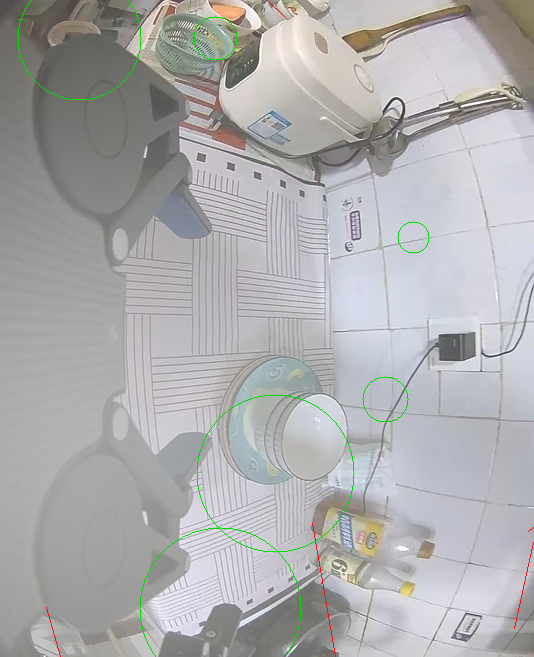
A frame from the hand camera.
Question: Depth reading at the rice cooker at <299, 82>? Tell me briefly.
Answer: Approximately 33 cm.

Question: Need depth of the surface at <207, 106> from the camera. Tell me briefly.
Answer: Close to 42 cm.

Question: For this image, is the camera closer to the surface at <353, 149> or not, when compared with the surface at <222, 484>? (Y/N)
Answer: N.

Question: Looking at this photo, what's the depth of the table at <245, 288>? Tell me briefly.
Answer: Roughly 47 cm.

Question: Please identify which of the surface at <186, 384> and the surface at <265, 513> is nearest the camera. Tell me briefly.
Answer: That's the surface at <186, 384>.

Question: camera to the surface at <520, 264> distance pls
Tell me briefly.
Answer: About 34 cm.

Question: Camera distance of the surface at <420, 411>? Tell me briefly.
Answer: Approximately 48 cm.

